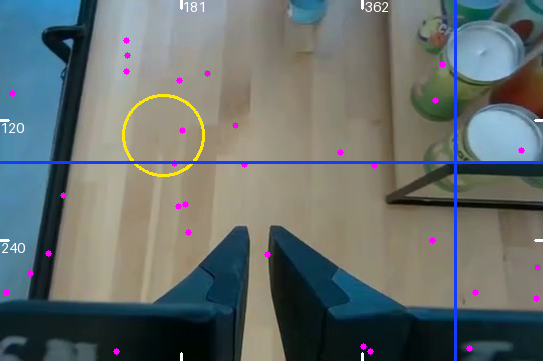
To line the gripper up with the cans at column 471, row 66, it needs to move 23.3 cm to the right.
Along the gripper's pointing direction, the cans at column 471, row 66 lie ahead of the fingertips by 24.7 cm.
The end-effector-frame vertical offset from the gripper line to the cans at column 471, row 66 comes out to 5.6 cm up.
